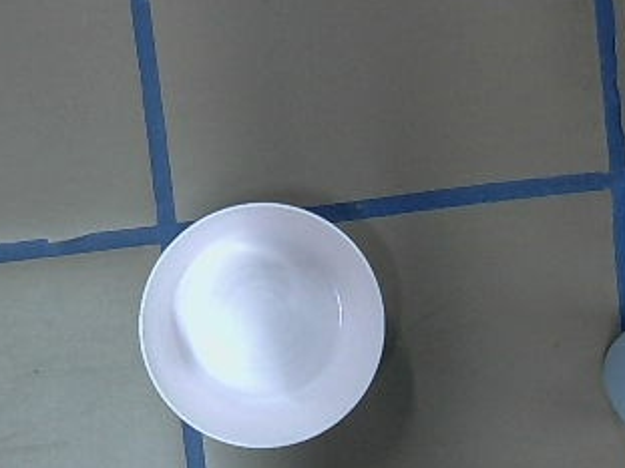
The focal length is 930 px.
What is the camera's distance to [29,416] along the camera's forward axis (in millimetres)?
488

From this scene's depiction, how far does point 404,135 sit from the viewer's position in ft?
1.641

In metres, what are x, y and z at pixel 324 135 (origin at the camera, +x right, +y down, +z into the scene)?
(0.006, -0.052, 0.498)

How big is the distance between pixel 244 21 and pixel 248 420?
0.684 ft

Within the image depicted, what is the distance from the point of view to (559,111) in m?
0.505

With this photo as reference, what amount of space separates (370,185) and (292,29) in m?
0.092

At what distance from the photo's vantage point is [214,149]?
494 mm

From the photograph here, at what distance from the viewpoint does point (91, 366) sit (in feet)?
1.607

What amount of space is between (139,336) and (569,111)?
0.254m

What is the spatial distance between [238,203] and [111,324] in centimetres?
9.3

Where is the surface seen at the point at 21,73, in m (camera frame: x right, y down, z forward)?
(-0.153, -0.084, 0.488)

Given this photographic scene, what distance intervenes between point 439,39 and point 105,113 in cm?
18.0

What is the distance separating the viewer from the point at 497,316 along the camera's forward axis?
1.652 ft

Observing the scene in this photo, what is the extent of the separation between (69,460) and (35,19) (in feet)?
0.771

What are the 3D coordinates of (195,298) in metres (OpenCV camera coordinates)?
(-0.061, 0.034, 0.487)

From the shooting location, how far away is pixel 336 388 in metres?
0.471

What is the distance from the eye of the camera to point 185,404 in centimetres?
46.2

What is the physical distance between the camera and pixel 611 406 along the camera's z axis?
0.508 m
